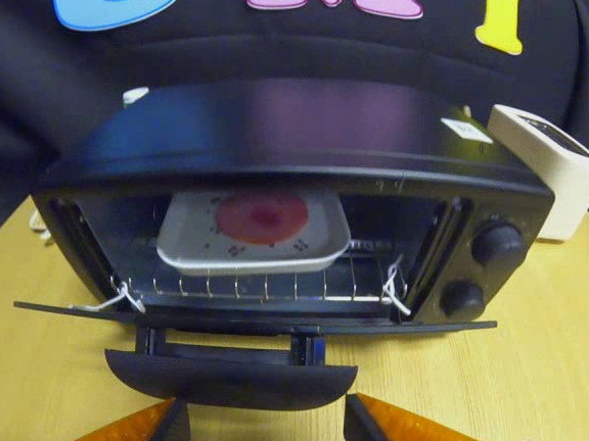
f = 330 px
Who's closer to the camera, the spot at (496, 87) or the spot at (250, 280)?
The spot at (250, 280)
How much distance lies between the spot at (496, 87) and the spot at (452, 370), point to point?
796 millimetres
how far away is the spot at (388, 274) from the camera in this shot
254 millimetres
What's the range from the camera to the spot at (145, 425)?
101 millimetres
